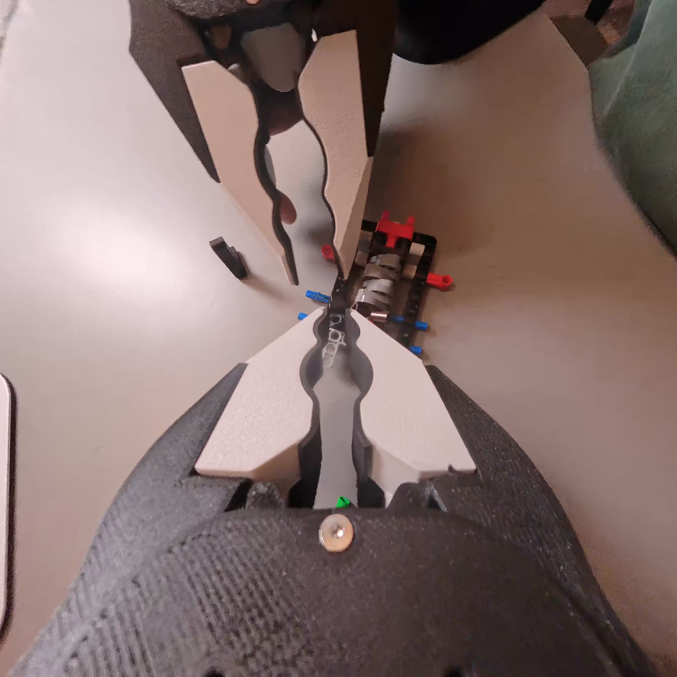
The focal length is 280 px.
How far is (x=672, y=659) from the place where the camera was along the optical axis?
0.454 feet

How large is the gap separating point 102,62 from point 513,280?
0.396 m

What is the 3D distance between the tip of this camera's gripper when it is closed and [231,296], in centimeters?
8.7

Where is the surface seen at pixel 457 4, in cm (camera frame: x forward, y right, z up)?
(22.6, 9.5, 26.5)

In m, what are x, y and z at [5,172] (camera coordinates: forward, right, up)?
(0.229, -0.269, 0.134)

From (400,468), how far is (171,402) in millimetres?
166

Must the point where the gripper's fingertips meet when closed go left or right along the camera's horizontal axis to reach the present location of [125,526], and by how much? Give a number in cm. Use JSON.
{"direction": "left", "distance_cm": 4.1}

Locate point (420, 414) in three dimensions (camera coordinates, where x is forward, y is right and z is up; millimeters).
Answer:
(78, 23, -21)

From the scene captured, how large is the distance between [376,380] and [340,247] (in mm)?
86

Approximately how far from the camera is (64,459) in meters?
0.173

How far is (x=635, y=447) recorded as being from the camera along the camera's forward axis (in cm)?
16.2

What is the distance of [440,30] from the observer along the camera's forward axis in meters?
0.226

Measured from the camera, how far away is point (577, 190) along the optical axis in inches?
8.04

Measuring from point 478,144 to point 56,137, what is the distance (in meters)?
0.343

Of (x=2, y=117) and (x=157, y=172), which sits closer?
(x=157, y=172)

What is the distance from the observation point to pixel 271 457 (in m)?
0.066

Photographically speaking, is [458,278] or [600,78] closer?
[458,278]

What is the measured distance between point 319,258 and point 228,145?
88 millimetres

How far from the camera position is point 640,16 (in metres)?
0.200

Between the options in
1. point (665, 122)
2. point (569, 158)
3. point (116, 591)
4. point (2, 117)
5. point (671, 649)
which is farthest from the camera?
point (2, 117)

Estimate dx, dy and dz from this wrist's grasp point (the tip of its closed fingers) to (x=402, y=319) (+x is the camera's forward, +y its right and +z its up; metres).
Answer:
(0.025, 0.040, -0.002)

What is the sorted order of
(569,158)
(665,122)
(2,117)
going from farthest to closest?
(2,117) → (569,158) → (665,122)

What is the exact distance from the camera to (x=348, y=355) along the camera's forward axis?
0.182m

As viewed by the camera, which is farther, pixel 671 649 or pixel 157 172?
pixel 157 172

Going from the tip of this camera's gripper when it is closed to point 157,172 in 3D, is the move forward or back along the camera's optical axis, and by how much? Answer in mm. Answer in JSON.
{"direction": "forward", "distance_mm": 71}

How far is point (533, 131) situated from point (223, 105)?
0.758ft

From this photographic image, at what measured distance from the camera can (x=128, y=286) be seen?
200 millimetres
